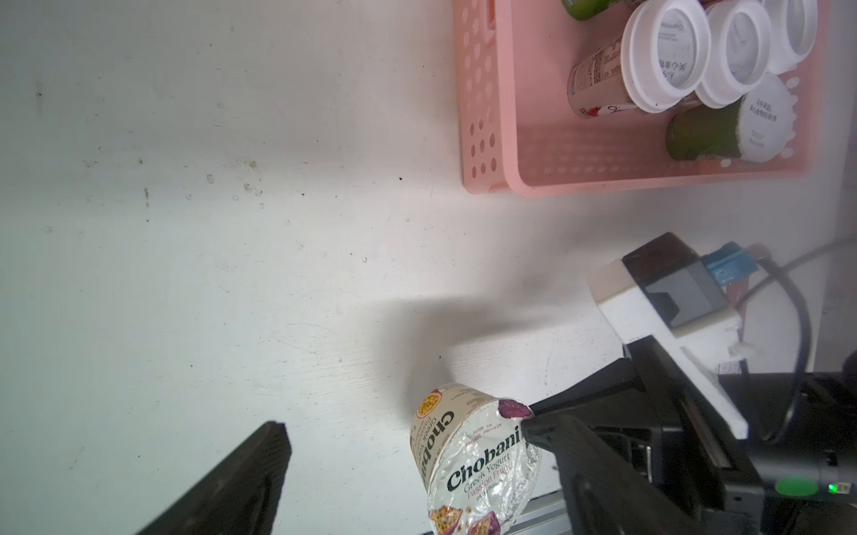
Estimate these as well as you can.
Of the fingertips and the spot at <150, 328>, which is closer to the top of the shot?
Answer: The spot at <150, 328>
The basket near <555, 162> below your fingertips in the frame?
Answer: No
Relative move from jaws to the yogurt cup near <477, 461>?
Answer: 0.034 meters right; 0.103 meters down; 0.055 meters forward
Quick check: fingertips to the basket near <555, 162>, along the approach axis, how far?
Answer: Roughly 0.229 meters
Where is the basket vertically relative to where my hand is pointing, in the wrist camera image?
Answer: 0.040 meters up
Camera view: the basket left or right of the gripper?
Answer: Right
